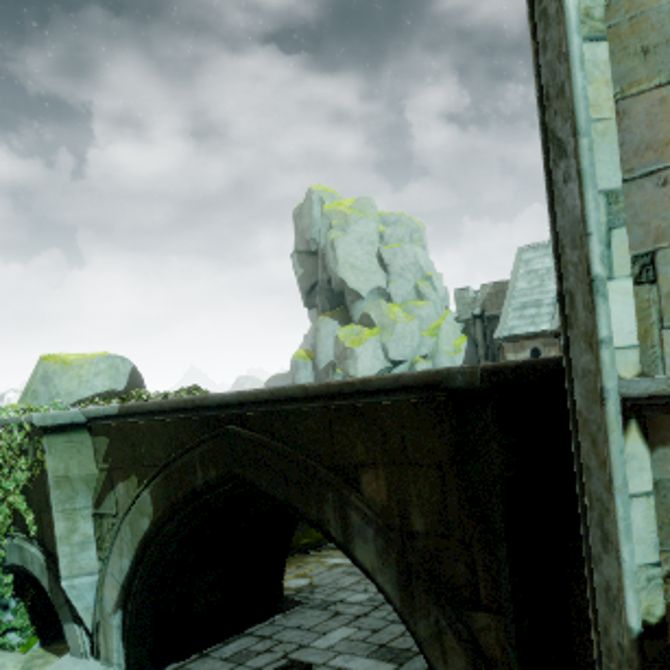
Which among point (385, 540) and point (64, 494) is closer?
point (385, 540)

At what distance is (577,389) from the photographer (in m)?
4.50

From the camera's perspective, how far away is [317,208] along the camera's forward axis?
193ft

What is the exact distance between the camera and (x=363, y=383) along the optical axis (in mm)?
8573

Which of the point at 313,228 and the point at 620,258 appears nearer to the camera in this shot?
the point at 620,258

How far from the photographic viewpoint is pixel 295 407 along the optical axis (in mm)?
9447

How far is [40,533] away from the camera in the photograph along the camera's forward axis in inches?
569

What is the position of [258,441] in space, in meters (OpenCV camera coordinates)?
(-1.04, 1.55, 9.87)

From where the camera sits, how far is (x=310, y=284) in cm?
5989

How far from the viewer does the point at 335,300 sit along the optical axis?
53.5 metres

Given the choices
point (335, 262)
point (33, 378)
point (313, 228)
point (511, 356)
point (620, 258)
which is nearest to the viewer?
point (620, 258)

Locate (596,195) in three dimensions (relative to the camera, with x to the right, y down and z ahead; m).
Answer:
(1.58, -0.82, 4.14)

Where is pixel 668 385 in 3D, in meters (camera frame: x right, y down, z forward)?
(1.95, 0.30, 3.88)

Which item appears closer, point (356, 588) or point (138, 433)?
point (138, 433)

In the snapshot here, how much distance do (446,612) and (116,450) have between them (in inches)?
275

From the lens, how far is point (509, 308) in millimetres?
43643

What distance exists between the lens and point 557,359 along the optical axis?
6814 mm

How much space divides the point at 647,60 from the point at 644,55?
0.10 feet

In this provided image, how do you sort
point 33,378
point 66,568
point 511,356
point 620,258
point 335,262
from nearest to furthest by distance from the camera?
1. point 620,258
2. point 66,568
3. point 33,378
4. point 511,356
5. point 335,262

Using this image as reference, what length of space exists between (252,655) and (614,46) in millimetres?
12204

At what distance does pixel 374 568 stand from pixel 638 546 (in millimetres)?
4968

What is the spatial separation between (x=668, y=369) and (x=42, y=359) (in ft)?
65.6

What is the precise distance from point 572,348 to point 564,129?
4.53ft
